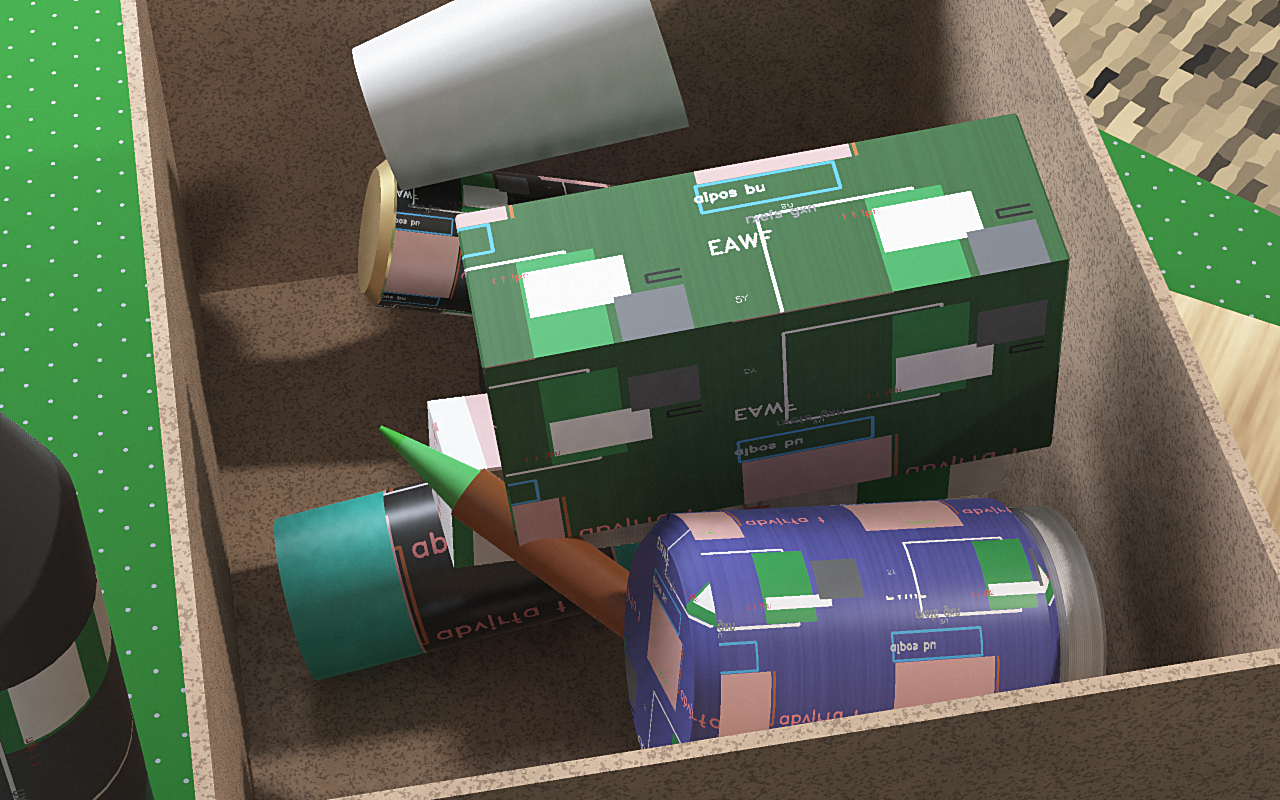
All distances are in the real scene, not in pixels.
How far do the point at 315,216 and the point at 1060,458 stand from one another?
329mm

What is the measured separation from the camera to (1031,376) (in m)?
0.796

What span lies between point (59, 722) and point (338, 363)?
28.4 cm

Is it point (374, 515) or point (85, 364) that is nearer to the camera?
point (374, 515)

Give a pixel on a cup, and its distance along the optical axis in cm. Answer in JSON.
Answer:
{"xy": [515, 84], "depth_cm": 86.8}

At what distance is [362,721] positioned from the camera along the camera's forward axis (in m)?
0.938

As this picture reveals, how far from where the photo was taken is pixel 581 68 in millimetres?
865

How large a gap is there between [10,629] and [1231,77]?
154.7 centimetres

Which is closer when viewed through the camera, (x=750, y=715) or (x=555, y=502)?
(x=750, y=715)

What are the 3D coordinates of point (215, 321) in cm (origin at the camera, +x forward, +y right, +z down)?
(106.4, -17.3, -3.2)

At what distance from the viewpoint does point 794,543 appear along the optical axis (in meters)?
0.747

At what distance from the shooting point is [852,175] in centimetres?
77.8

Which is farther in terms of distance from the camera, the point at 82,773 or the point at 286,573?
the point at 286,573

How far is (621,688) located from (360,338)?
20.1 centimetres

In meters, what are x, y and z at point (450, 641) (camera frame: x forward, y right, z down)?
(0.925, -0.067, 0.086)

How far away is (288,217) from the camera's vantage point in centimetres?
105.1

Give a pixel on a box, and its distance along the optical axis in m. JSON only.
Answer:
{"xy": [768, 327], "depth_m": 0.754}

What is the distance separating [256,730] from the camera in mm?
935

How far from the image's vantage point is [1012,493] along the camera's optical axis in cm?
97.1
